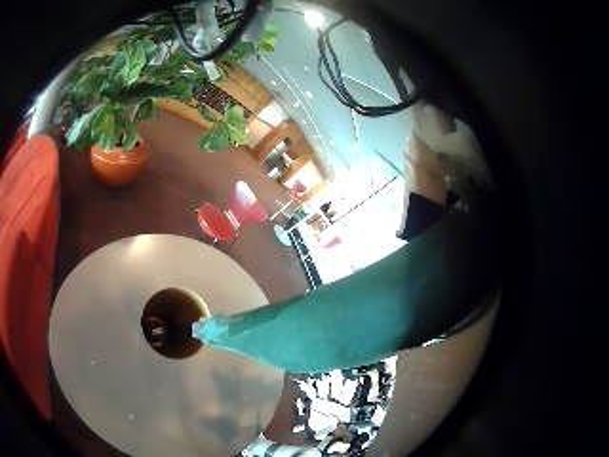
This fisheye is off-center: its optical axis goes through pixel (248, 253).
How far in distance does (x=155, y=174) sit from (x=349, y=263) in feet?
12.73

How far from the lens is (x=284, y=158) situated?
5.62 m

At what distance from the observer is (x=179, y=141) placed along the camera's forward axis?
253.3 centimetres

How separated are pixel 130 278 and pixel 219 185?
2667mm

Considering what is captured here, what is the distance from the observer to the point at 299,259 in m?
3.31

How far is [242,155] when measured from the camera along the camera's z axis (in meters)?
5.31

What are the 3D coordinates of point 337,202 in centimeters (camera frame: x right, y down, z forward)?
(326.5, -185.2, 449.9)

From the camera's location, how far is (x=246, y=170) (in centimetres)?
432.1

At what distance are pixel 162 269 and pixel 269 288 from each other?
1.73 m

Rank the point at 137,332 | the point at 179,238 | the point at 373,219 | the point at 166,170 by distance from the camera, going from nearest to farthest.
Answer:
the point at 137,332, the point at 179,238, the point at 166,170, the point at 373,219

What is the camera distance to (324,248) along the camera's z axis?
8.741 feet

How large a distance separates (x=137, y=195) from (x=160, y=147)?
153.6cm

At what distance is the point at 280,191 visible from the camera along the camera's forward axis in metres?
5.78

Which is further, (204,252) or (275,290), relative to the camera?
(275,290)

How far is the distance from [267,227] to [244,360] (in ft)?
9.11

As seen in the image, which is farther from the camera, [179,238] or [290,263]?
[290,263]

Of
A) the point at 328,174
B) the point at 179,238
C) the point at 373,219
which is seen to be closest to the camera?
the point at 179,238

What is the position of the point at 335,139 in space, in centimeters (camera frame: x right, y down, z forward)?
(283.6, -368.4, 332.6)

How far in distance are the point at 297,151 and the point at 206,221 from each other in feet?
21.45

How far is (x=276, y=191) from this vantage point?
17.731 feet

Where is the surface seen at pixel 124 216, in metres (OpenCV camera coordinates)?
(-1.187, -0.359, 1.067)

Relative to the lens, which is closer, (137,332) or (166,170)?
(137,332)

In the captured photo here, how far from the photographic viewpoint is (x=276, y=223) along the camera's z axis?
139.88 inches
